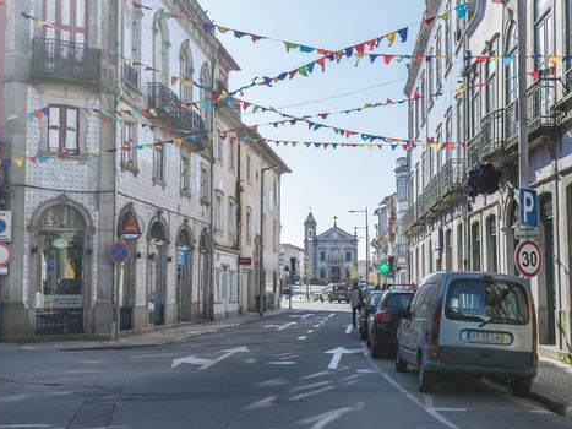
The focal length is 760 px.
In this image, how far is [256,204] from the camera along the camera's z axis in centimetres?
4906

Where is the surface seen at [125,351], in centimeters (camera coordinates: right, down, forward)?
(-409, 349, 1957)

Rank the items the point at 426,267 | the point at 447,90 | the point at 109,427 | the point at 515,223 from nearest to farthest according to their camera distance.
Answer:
1. the point at 109,427
2. the point at 515,223
3. the point at 447,90
4. the point at 426,267

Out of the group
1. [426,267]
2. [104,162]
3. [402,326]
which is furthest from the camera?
[426,267]

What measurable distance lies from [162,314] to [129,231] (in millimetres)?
7115

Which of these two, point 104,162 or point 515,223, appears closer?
point 515,223

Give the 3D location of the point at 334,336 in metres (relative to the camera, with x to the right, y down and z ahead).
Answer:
(1.55, 3.85, 23.89)

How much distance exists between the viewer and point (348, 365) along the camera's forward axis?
14911 millimetres

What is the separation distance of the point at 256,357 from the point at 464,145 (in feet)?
27.9

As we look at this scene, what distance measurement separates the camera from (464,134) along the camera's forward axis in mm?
25315

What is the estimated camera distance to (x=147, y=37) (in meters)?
27.4

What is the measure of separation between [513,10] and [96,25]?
1239 centimetres

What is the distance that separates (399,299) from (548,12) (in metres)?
7.29

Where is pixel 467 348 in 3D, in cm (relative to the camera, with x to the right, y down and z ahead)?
(259, 192, 1072)

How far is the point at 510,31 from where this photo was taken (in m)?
19.4

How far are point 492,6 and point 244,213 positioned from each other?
2565 cm

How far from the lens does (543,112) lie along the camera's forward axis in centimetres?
1636

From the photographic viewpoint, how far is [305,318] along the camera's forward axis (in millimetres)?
38559

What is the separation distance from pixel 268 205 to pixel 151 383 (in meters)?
41.7

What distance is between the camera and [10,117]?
823 inches

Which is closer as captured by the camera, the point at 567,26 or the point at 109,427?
the point at 109,427

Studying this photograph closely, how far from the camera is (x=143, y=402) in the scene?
10371 millimetres

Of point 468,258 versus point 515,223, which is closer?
point 515,223
